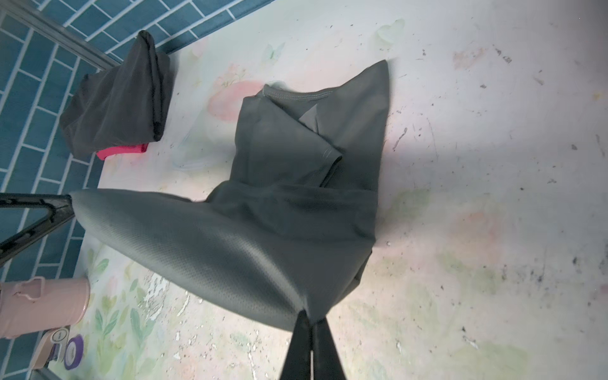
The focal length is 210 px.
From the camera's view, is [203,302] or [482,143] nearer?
[482,143]

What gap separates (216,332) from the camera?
0.976 feet

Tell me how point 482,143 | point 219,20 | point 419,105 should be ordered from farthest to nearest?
point 219,20, point 419,105, point 482,143

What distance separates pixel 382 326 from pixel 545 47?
30.2 cm

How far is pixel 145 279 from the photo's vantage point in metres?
0.389

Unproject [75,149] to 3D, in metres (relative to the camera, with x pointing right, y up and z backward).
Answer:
(-0.558, 0.108, -0.510)

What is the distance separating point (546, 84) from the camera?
0.660 feet

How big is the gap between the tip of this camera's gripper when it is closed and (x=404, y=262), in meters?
0.159

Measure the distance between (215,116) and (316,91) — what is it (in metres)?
0.208

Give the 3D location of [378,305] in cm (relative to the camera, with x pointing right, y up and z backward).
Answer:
(7.1, -10.3, -22.0)

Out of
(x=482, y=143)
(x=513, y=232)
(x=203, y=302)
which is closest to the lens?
(x=513, y=232)

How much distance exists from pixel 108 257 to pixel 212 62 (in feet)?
1.472

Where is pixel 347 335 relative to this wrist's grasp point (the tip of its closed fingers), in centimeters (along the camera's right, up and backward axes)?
(4.2, -8.5, -13.2)

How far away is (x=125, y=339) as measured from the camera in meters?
0.378

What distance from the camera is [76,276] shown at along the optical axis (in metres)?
0.501

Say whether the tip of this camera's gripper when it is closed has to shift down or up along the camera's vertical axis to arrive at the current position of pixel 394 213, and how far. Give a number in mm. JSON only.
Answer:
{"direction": "up", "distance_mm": 34}

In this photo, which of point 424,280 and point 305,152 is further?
point 305,152

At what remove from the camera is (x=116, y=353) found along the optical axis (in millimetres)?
380

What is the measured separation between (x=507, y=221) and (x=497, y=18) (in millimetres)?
207

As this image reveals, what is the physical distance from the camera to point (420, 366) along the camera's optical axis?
0.640 ft

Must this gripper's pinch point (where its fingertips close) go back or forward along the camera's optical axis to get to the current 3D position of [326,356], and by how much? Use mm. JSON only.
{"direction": "back", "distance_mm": 27}

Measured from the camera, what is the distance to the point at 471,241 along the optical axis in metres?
0.199

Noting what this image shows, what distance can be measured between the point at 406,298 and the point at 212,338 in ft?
0.862

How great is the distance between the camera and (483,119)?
21.6cm

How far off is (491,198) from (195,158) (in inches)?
17.34

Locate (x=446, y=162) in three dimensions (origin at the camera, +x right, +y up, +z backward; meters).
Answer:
(0.143, 0.034, -0.222)

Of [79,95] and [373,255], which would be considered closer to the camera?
[373,255]
